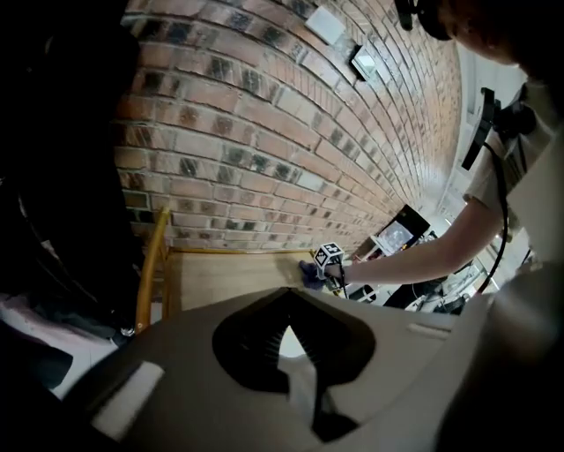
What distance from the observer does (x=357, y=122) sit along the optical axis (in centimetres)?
34.7

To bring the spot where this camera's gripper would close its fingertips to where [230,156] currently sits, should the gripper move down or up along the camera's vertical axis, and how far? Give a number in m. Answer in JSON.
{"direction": "up", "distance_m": 0.228}

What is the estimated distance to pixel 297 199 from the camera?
19.78 inches

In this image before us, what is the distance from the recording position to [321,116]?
30.7 cm

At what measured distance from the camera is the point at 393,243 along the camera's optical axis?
43.23 inches

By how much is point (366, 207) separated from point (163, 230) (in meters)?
0.989

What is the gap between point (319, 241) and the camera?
2.743ft

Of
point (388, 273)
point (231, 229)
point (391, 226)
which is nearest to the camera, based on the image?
point (388, 273)

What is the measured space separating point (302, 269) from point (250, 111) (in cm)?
58.5

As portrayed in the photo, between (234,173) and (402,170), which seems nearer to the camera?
(234,173)

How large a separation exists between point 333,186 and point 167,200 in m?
0.589

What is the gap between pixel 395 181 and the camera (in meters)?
0.707

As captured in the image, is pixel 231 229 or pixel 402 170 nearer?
pixel 231 229

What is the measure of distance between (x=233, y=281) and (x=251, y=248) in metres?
0.221

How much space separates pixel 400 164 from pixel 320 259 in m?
0.753

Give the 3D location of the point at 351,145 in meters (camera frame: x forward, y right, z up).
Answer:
(0.408, 0.240, 0.287)

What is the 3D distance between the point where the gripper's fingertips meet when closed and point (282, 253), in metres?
0.502

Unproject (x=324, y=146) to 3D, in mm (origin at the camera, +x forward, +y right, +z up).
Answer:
(382, 129, 250)

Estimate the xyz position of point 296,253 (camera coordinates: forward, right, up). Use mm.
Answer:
(650, 61, -142)

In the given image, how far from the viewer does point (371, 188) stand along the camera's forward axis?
650 millimetres

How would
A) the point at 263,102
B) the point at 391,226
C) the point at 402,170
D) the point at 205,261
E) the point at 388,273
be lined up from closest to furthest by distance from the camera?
the point at 263,102
the point at 388,273
the point at 205,261
the point at 402,170
the point at 391,226

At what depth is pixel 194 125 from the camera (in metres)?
0.221

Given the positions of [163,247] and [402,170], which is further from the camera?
[402,170]

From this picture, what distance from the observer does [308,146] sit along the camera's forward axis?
0.363 meters

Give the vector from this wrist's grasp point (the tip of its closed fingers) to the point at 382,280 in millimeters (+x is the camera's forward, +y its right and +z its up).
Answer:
(202, 271, -103)

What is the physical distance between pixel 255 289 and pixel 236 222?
0.244 meters

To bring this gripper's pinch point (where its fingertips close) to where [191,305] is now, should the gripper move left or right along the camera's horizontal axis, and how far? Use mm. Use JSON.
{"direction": "left", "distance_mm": 258}
